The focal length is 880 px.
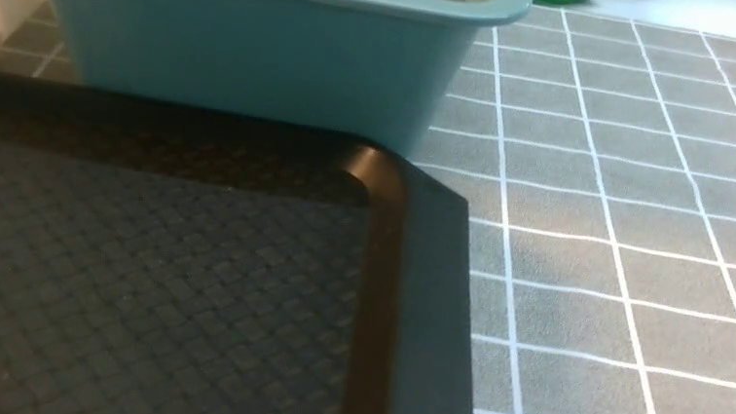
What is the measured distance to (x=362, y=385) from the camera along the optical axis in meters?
0.31

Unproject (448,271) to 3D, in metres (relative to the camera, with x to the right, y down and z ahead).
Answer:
(0.031, 0.024, 0.336)

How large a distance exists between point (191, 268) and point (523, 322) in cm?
13.9

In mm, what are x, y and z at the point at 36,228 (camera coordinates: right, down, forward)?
(-133, 9, 350)

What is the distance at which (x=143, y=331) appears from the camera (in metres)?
0.32

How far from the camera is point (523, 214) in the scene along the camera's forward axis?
17.21 inches

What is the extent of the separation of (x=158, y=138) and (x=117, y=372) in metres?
0.15

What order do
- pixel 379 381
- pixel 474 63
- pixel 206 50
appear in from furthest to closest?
pixel 474 63, pixel 206 50, pixel 379 381

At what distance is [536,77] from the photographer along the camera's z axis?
1.872ft

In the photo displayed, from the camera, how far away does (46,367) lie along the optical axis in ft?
0.96

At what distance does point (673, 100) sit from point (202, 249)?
355 millimetres

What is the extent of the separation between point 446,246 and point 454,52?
0.10 m

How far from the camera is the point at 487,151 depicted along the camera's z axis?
482 millimetres

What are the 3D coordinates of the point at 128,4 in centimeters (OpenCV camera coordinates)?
(-10.6, -8.9, 39.4)

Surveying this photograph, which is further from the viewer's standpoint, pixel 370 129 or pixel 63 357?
pixel 370 129

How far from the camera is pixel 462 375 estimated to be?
289 millimetres

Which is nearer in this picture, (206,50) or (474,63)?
(206,50)

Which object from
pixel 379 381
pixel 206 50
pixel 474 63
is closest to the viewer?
pixel 379 381

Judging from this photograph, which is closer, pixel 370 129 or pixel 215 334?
pixel 215 334

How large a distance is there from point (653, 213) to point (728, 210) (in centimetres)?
4.9

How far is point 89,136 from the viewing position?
0.41 meters

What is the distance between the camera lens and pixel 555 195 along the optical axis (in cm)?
45.9

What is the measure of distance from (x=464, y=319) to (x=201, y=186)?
5.80 inches
